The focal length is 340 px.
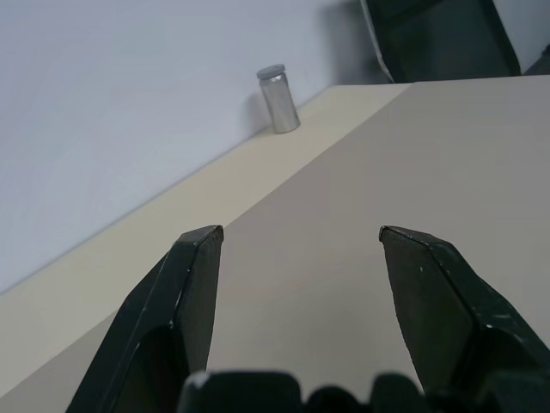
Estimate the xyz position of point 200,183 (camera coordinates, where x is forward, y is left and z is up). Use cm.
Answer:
(54.6, 12.2, 3.9)

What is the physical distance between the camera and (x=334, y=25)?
75.0cm

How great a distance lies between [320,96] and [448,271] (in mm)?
727

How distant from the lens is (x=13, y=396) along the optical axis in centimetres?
28.4

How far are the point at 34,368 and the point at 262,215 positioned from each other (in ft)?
0.87

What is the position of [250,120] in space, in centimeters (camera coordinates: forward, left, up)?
(62.2, 4.7, 16.0)

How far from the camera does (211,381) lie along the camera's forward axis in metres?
0.05

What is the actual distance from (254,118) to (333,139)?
0.566ft

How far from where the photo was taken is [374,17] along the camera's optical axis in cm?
65.7

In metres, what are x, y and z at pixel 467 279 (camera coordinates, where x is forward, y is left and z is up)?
(0.067, -0.038, -0.014)

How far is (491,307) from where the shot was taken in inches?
2.45

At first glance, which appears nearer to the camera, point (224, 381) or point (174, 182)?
point (224, 381)

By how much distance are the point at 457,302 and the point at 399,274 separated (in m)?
0.03

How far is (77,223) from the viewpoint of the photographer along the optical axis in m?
0.46

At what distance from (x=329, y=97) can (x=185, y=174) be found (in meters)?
0.37

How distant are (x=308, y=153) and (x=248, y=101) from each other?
180mm

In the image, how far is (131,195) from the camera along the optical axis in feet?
1.65

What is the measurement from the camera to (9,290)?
1.383 ft

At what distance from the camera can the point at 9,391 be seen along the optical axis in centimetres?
28.9
